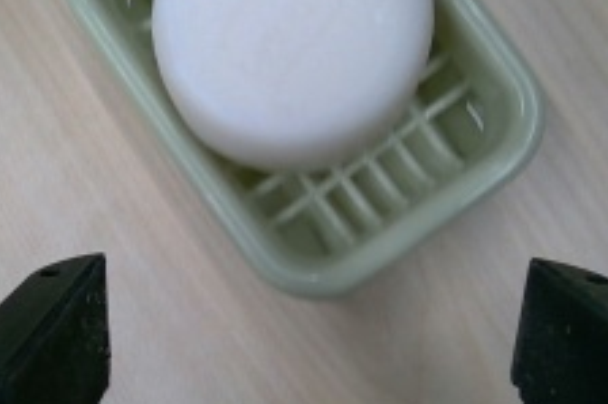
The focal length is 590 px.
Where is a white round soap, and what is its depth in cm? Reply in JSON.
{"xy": [291, 17], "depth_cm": 13.0}
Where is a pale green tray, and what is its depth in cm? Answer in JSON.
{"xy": [321, 226], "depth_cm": 16.7}
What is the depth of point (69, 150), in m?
0.187
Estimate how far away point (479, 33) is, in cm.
14.7
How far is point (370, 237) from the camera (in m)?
0.151
